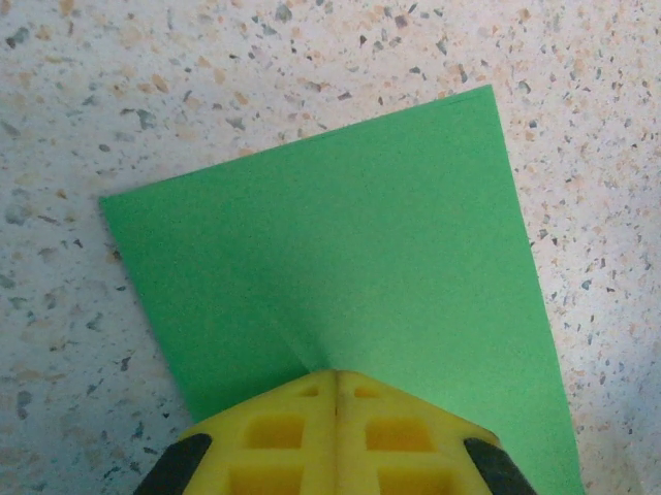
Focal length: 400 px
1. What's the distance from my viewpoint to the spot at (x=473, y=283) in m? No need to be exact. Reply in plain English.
Along the camera's viewing axis, the spot at (x=473, y=283) is 0.11 m out.
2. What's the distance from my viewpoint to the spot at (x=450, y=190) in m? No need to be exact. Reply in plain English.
Along the camera's viewing axis, the spot at (x=450, y=190) is 0.10 m out.
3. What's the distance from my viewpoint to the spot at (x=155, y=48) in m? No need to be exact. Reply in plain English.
Along the camera's viewing axis, the spot at (x=155, y=48) is 0.08 m out.
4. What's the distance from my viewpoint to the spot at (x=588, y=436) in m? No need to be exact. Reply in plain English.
Along the camera's viewing axis, the spot at (x=588, y=436) is 0.13 m out.
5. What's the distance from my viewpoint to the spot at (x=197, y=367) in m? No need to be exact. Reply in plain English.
Along the camera's viewing axis, the spot at (x=197, y=367) is 0.08 m out.
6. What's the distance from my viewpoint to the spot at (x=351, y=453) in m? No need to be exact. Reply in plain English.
Along the camera's viewing axis, the spot at (x=351, y=453) is 0.06 m out.
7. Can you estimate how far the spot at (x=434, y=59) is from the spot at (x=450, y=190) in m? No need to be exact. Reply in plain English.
Taking depth into account, the spot at (x=450, y=190) and the spot at (x=434, y=59) are 0.03 m apart.
